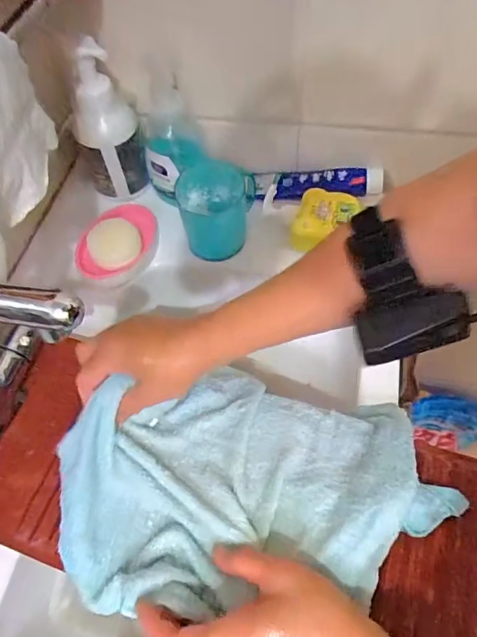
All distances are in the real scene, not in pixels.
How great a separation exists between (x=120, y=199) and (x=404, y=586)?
1.827 feet

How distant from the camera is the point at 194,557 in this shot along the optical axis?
35.7 cm

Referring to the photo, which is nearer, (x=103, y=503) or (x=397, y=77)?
(x=103, y=503)

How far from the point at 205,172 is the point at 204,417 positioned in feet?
1.01

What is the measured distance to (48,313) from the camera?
257mm

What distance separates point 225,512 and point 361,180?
1.480ft

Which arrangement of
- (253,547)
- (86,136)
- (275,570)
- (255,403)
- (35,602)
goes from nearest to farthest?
1. (275,570)
2. (253,547)
3. (255,403)
4. (35,602)
5. (86,136)

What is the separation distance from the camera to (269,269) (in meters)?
0.58

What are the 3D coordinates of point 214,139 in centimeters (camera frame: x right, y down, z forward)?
(-3.4, -25.0, 64.9)

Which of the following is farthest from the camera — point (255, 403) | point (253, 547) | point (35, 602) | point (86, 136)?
point (86, 136)

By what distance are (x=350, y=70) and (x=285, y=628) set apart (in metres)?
0.55

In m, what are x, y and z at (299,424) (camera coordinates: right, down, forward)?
(0.056, 0.099, 0.422)

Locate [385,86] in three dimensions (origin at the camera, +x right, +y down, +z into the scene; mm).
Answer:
(168, -265, 534)

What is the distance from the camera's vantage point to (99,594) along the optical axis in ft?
1.16

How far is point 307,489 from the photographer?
0.38 metres

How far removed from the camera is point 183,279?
595 millimetres

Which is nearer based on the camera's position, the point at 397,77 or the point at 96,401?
the point at 96,401

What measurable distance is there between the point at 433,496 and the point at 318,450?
0.10 m

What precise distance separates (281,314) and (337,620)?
0.691ft

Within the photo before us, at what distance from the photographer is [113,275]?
57.3 cm

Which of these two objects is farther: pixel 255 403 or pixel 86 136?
pixel 86 136

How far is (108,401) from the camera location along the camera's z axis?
0.39 metres

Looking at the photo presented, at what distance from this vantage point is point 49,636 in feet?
1.39
